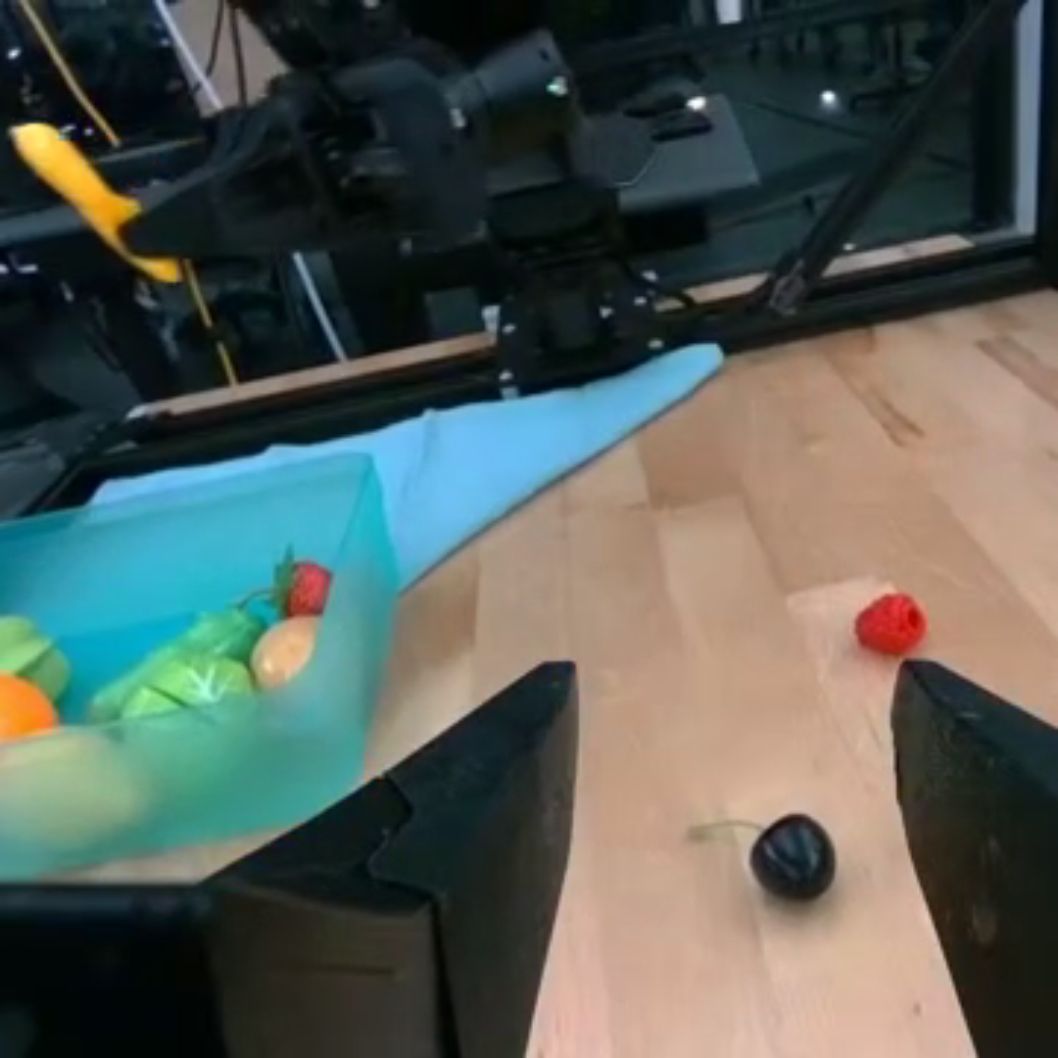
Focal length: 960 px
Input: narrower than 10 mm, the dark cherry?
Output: nope
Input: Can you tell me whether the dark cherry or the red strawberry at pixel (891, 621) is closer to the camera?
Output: the dark cherry
